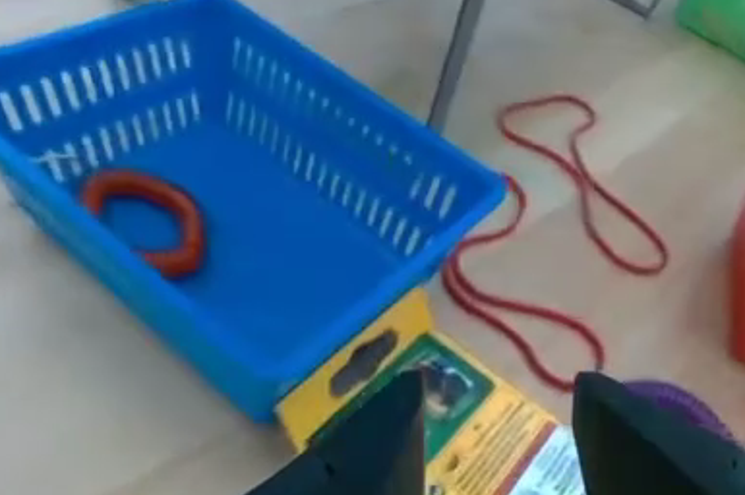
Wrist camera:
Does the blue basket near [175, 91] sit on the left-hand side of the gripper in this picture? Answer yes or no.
Yes.

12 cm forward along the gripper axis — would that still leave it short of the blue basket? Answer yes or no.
Yes.

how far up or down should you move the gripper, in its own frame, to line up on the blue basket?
4.2 cm up.

